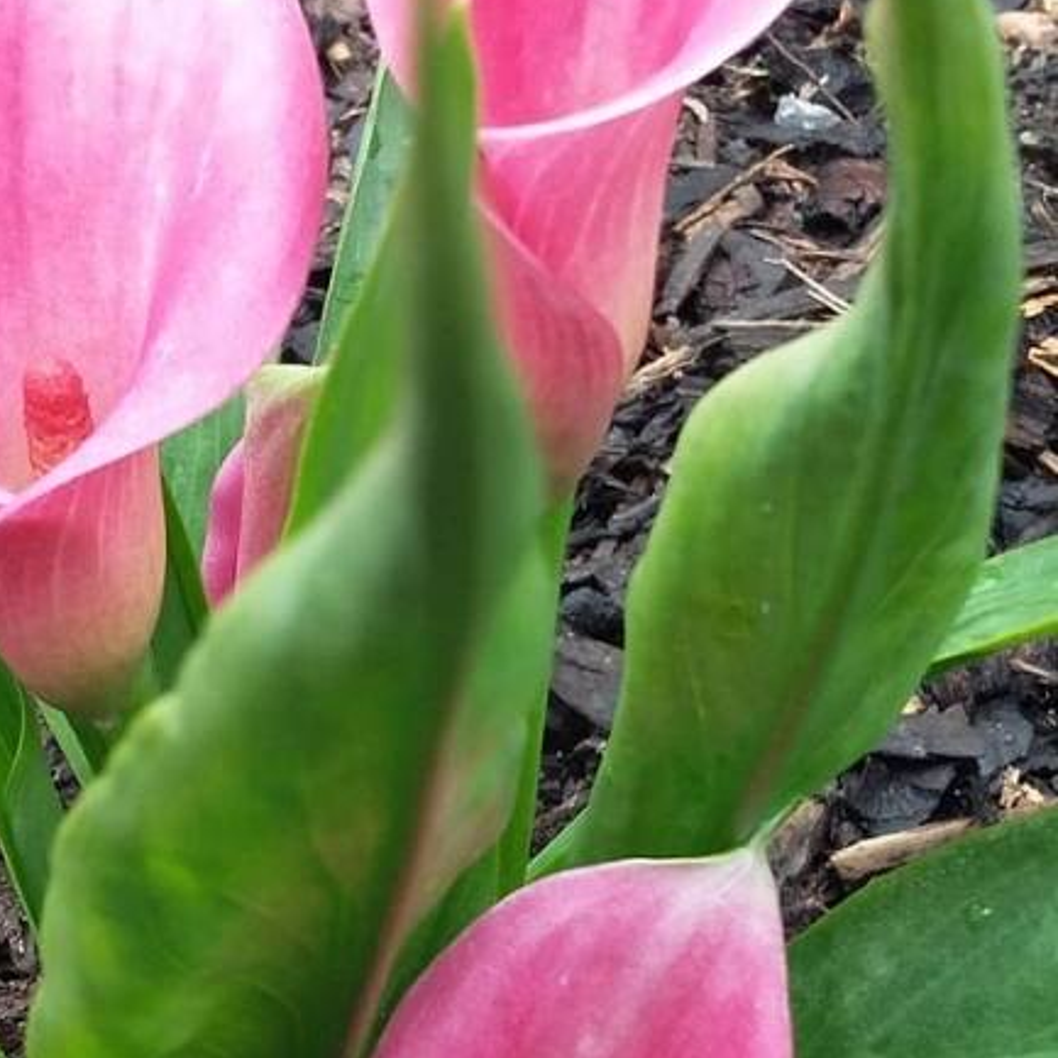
What's the spatial distance between the green stem at <541, 702> and the broad lance-shaped leaf at <836, 445>, in mm? A rough figure will do. Tell me briefly.
Answer:
Approximately 87 mm.
What's the spatial distance between the calla lily spathe at <40, 235> and point <199, 934>, in mm? A rough figure will do. Tell me briefly.
Answer:
Approximately 105 mm.
What's the spatial distance between point <812, 455> and point <831, 734>, in mm? A rough figure will do. Tell me briefly.
Answer:
Approximately 53 mm.
What distance is the calla lily spathe at <40, 235> from the camera at, in mm? A rough figure will do. Tell me briefly.
Answer:
410 mm.
Okay, how far behind the broad lance-shaped leaf at <836, 445> does the green stem at <541, 702> sit, in mm? A rough figure will do. Answer in a sentence.
Answer:
Depth difference is 75 mm.
In this image, which is closer: point <199, 934> or point <831, 734>? Tell me briefly.
Answer:
Point <199, 934>, by the look of it.
